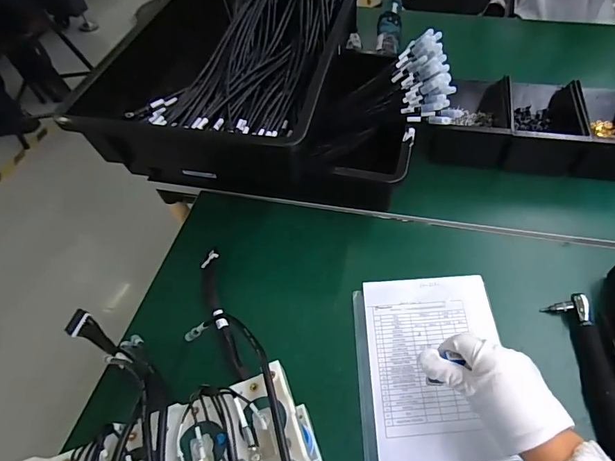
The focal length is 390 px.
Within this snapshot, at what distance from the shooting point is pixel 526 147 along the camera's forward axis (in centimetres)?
54.6

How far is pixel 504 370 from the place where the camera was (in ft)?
1.01

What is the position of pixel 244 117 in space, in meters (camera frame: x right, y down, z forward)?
(-0.078, -0.152, 0.565)

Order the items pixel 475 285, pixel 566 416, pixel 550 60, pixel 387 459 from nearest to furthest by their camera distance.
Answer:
pixel 566 416 → pixel 387 459 → pixel 475 285 → pixel 550 60

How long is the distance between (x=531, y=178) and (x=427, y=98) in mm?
212

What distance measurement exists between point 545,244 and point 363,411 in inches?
12.39

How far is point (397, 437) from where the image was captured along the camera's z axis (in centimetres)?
37.9

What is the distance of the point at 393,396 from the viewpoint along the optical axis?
0.40 m

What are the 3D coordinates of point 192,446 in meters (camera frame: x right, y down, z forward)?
(-0.073, 0.144, 0.269)

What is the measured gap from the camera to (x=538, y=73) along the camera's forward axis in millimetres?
967

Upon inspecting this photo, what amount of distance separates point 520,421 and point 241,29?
648 millimetres

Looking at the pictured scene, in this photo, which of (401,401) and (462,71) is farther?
(462,71)

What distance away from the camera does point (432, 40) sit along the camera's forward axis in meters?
0.53

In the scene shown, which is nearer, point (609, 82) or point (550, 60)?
point (609, 82)

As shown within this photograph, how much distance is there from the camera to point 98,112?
547 mm

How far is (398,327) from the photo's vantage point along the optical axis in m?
0.45

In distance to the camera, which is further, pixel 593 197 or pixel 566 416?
pixel 593 197

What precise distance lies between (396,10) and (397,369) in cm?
74.0

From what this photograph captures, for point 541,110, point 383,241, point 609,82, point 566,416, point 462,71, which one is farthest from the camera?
point 462,71

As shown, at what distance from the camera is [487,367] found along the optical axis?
0.31m

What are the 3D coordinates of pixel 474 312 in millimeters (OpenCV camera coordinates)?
(204, 100, 445)

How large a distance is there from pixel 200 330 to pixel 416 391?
0.25 m

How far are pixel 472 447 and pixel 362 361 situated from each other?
0.463ft
